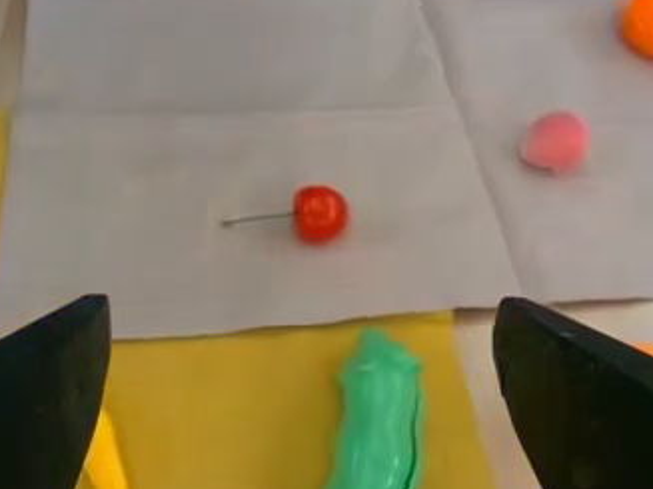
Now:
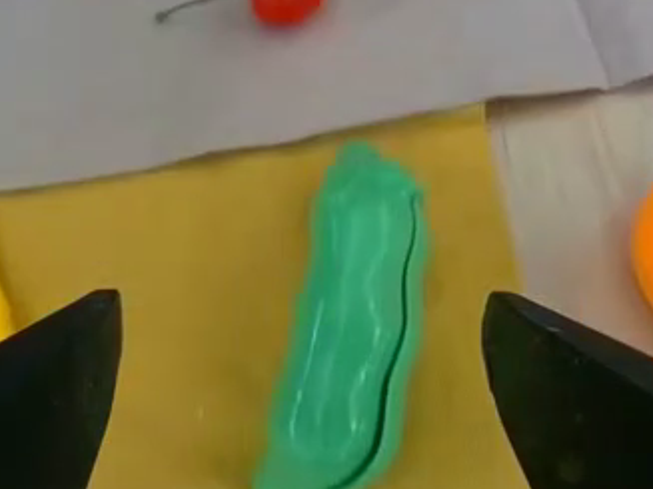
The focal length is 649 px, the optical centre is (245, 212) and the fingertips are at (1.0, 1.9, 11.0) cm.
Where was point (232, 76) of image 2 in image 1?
[279, 274]
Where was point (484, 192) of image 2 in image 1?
[454, 372]
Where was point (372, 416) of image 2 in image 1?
out of view
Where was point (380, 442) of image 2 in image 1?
out of view
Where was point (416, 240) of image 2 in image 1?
[419, 399]
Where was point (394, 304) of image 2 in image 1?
[406, 443]
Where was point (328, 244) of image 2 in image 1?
[360, 398]
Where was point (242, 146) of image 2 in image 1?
[288, 324]
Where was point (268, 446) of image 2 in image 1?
out of view
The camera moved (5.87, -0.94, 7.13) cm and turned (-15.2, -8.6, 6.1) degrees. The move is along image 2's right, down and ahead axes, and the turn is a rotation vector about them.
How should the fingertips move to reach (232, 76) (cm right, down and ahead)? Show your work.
Match in image 1: (279, 274)
Lens distortion: small
Corrected for the turn = (279, 274) rotated by (15.2, 8.6, -6.1) degrees = (377, 91)
Shift in x = 377 - 232 = 145 px
Pixels from centre = 377 - 245 = 132 px
Depth = (focal length * move right - pixels from centre * move ahead) / shift = (649 * 5.87 - 132 * 7.13) / 145 = (3809.63 - 941.16) / 145 = 2868.47 / 145 = 19.8 cm
Right of the camera = (x - centre x) * depth / focal length = (232 - 245) * 19.8 / 649 = -0.4 cm
Down from the camera = (y - centre y) * depth / focal length = (76 - 212) * 19.8 / 649 = -4.1 cm
Offset = (right, down, depth) - fingertips = (-0.4, -4.1, 19.8) - (1.0, 1.9, 11.0) = (-1.4, -6.0, 8.8) cm
Between the fingers? no
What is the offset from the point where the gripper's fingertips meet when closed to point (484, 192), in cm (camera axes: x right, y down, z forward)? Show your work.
Match in image 1: (454, 372)
Lens distortion: small
Corrected for the turn = (454, 372) rotated by (15.2, 8.6, -6.1) degrees = (569, 172)
Shift in x = 569 - 484 = 85 px
Pixels from centre = 569 - 245 = 324 px
Depth = (focal length * move right - pixels from centre * move ahead) / shift = (649 * 5.87 - 324 * 7.13) / 85 = (3809.63 - 2310.12) / 85 = 1499.51 / 85 = 17.6 cm
Right of the camera = (x - centre x) * depth / focal length = (484 - 245) * 17.6 / 649 = 6.5 cm
Down from the camera = (y - centre y) * depth / focal length = (192 - 212) * 17.6 / 649 = -0.5 cm
Offset = (right, down, depth) - fingertips = (6.5, -0.5, 17.6) - (1.0, 1.9, 11.0) = (5.5, -2.4, 6.6) cm
Between the fingers? no
